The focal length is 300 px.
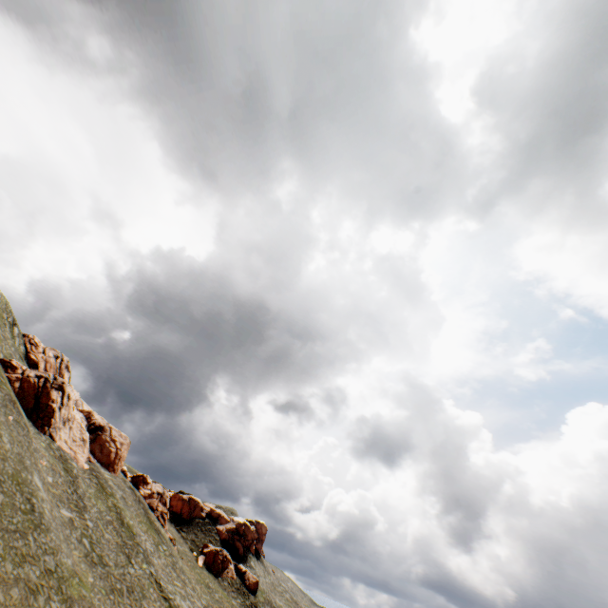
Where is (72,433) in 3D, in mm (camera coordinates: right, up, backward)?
(-33885, -18995, -44531)

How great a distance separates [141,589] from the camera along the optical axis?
105 ft

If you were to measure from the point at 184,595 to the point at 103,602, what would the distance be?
17.2 meters

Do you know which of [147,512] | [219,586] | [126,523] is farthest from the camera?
[219,586]

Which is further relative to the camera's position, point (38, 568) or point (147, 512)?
point (147, 512)

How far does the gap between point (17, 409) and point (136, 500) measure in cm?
2423

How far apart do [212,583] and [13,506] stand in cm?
4253

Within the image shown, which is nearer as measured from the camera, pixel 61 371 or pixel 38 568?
pixel 38 568

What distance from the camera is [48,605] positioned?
21141 millimetres

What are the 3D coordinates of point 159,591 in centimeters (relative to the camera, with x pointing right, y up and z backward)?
(-1628, -3229, -3416)

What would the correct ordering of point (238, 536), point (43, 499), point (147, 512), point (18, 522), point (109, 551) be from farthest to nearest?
point (238, 536)
point (147, 512)
point (109, 551)
point (43, 499)
point (18, 522)

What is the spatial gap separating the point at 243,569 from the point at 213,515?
1381 cm

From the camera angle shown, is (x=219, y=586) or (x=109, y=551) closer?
(x=109, y=551)

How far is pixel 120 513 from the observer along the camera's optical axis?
40.5 m

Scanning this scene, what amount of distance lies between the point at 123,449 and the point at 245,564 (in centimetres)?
3797

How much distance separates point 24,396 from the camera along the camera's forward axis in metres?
39.6

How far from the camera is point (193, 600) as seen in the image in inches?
1583

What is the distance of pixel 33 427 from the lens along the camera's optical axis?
38.2 metres

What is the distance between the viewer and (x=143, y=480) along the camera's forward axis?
190 feet

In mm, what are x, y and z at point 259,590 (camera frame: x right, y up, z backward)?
(-8828, -57238, -60750)

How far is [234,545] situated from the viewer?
216ft

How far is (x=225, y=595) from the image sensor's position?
52.2 metres

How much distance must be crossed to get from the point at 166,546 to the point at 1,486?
99.8ft
